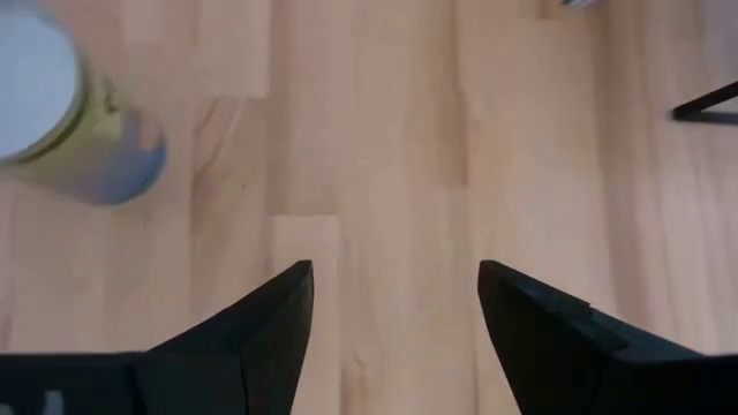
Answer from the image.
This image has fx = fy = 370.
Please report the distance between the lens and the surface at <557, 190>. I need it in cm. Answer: Roughly 28.0 centimetres.
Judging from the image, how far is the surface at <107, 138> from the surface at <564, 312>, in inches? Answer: About 7.5 inches.
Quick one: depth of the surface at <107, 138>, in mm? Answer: About 169 millimetres from the camera.
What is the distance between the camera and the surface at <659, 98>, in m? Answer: Approximately 0.309 metres.
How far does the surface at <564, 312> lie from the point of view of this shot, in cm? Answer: That's 7.2 centimetres.
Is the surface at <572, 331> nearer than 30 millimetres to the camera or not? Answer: no
